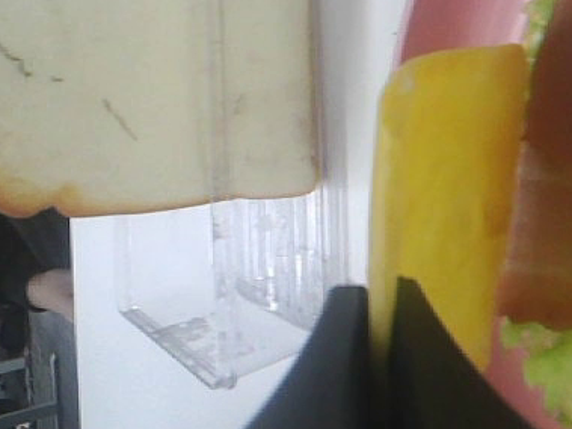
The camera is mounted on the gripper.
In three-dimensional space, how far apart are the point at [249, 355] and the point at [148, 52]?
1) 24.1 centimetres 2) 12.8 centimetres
2) 12.8 centimetres
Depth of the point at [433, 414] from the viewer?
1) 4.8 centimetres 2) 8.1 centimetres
2) 8.1 centimetres
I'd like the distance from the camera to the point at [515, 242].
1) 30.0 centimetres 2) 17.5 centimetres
2) 17.5 centimetres
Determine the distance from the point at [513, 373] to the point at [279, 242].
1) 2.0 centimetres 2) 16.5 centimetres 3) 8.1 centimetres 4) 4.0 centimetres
2) 16.5 centimetres
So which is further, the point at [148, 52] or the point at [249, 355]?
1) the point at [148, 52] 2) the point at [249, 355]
2) the point at [249, 355]
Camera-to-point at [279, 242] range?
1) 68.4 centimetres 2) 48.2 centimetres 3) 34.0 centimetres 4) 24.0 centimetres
3) 34.0 centimetres
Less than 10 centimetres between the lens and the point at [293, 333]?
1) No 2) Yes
1) No
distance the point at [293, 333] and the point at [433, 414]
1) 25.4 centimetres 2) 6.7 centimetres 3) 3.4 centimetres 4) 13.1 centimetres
1) 25.4 centimetres
